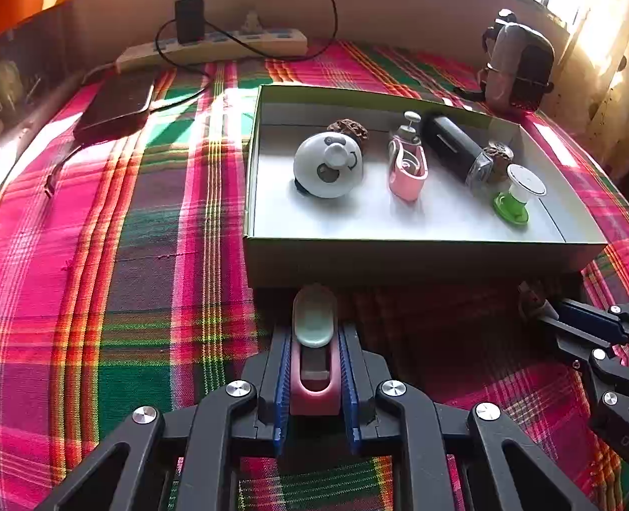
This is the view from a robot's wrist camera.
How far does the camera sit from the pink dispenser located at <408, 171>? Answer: 188 mm
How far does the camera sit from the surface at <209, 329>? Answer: 127 mm
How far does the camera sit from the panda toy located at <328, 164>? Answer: 169 mm
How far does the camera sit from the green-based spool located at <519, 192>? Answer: 175 mm
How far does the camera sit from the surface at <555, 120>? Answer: 565 mm
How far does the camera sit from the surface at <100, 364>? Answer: 108 mm
